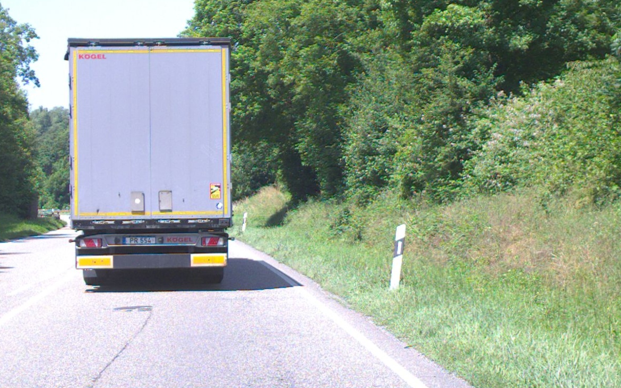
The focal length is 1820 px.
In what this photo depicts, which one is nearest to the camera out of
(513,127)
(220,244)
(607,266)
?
(607,266)

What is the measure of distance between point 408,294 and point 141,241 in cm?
541

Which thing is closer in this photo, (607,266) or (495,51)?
(607,266)

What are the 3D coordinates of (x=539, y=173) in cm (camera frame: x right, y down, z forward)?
(497, -43, 3981)

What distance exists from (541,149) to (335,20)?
93.6ft

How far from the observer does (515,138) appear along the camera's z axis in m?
41.6

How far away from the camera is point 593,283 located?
871 inches

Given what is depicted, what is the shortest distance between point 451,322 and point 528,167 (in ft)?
69.3

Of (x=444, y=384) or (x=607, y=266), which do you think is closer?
(x=444, y=384)

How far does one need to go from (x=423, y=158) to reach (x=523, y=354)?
3922 cm

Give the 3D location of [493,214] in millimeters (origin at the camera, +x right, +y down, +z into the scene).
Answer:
(3599, 397, 36081)

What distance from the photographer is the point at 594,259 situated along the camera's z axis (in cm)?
2480

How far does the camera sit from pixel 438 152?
54.6 meters

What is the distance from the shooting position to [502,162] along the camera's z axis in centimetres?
4192

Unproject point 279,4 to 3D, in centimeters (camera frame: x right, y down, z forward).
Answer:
(-133, -817, 7911)

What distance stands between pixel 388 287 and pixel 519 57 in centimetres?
2268

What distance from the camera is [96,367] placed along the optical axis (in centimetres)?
1608

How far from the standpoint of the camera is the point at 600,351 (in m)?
16.9

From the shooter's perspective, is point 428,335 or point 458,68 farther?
point 458,68

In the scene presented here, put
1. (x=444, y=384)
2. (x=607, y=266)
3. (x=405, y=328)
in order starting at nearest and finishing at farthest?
1. (x=444, y=384)
2. (x=405, y=328)
3. (x=607, y=266)

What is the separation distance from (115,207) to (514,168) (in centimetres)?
1529

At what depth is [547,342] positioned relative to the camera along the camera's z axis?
16.7 m

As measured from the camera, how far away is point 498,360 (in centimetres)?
1619
